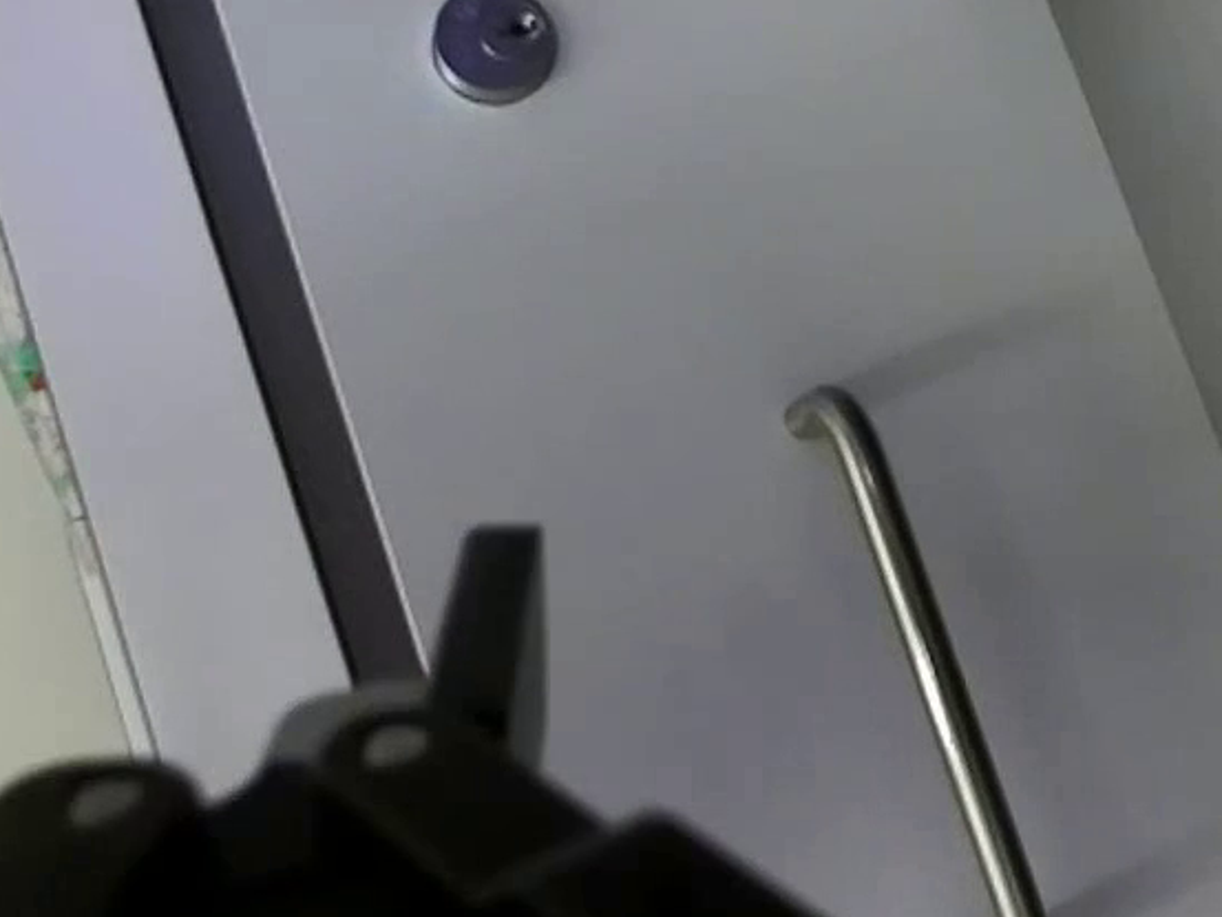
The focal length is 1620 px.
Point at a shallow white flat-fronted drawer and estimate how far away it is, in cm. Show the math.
Position in the image: (657, 244)
Edge pixels: (348, 421), (1095, 129)
Size in the image = √((1095 − 348)² + (421 − 129)²) = 802 px
Real size ≈ 16.0 cm
Depth = focal length × real size ÷ size in the image = 1620 × 16.0 ÷ 802 = 32.3 cm
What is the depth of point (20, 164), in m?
0.32
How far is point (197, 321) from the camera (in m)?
0.32
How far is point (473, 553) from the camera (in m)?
0.15
